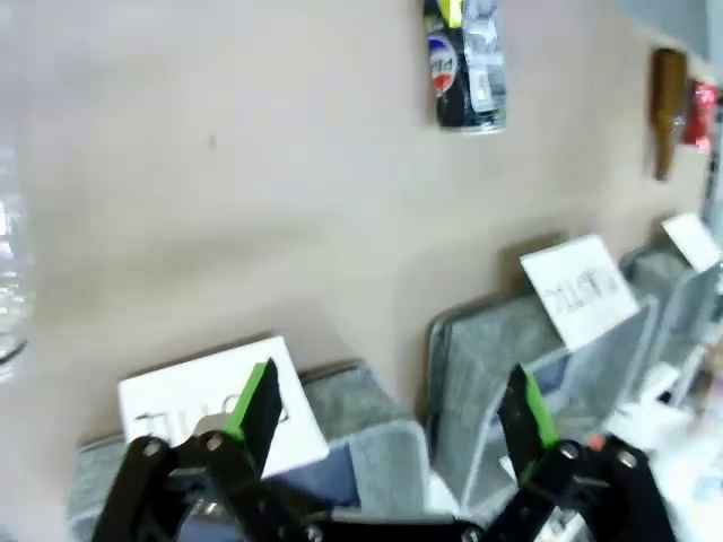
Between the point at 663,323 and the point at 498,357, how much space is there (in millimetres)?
324

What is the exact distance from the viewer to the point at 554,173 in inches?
15.19

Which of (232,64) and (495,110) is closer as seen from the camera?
(232,64)

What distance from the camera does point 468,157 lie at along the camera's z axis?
0.332m

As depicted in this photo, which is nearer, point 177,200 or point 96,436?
point 177,200

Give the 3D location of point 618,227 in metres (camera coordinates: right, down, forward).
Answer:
(0.350, -0.067, 0.482)

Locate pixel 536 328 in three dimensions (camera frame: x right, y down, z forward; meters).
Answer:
(0.160, 0.047, 0.352)

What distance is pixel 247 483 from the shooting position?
0.277 ft

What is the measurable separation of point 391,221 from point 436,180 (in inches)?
2.05

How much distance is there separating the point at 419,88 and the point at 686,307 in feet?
2.370

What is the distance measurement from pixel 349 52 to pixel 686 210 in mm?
698

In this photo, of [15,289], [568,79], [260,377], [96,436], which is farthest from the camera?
[568,79]

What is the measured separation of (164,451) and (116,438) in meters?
0.257

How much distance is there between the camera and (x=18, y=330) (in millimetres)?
217

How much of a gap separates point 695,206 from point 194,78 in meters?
0.855

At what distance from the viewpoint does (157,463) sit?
84 millimetres

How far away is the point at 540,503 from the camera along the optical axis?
2.93 inches

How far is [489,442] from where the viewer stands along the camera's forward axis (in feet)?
1.626

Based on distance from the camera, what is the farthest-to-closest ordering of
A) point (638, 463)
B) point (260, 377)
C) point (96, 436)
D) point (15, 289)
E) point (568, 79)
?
1. point (568, 79)
2. point (96, 436)
3. point (15, 289)
4. point (260, 377)
5. point (638, 463)

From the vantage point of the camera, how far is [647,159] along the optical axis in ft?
1.531

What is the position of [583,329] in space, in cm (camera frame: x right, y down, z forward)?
(20.6, 4.9, 34.2)

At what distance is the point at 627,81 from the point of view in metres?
0.392
